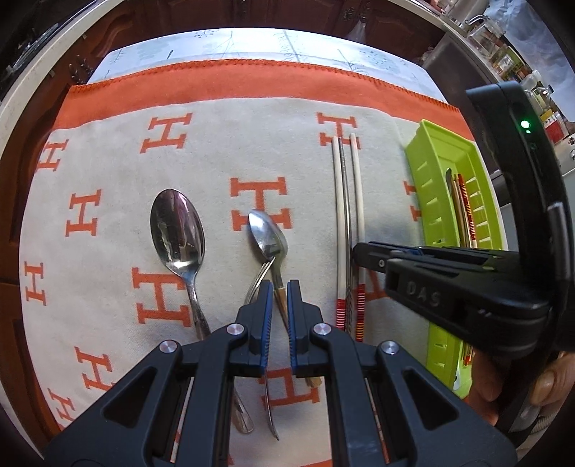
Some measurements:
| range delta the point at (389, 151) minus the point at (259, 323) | 12.7 centimetres |
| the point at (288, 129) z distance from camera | 19.4 centimetres |
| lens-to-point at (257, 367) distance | 6.5 centimetres |
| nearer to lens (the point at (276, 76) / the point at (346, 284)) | the point at (346, 284) |
